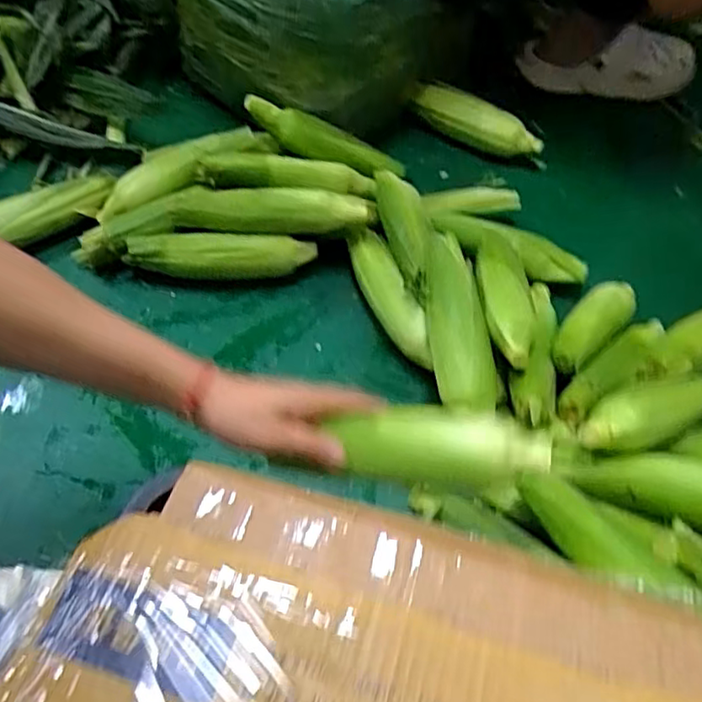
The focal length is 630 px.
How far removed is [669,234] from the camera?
114.1 cm

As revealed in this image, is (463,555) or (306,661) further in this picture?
(463,555)

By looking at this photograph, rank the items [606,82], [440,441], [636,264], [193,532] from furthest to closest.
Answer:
[636,264], [606,82], [440,441], [193,532]

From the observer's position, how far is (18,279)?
1.349 ft

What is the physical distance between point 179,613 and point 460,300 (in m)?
0.419

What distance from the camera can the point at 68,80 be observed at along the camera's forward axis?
903mm

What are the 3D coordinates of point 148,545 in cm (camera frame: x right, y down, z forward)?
(-9.7, 9.3, 30.3)

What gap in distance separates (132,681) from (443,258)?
482 millimetres

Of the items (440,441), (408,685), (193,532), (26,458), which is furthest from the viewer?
(26,458)

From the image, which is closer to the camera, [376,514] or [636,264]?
[376,514]

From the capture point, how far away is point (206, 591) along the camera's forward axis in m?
0.295

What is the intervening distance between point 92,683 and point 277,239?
0.554m

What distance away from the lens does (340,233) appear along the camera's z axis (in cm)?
77.0

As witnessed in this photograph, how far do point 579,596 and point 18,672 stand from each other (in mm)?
259

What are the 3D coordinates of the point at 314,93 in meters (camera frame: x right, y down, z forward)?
(-0.050, -0.350, 0.858)

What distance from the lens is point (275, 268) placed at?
76.7cm

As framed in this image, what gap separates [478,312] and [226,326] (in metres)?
0.297

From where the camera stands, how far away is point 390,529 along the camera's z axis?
1.085 feet

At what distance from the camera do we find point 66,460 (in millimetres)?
640

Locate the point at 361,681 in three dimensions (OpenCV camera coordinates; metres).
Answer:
(0.005, 0.145, 0.277)

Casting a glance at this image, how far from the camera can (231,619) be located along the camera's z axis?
0.946 feet

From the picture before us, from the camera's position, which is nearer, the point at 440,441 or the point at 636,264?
the point at 440,441

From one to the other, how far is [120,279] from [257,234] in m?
0.169
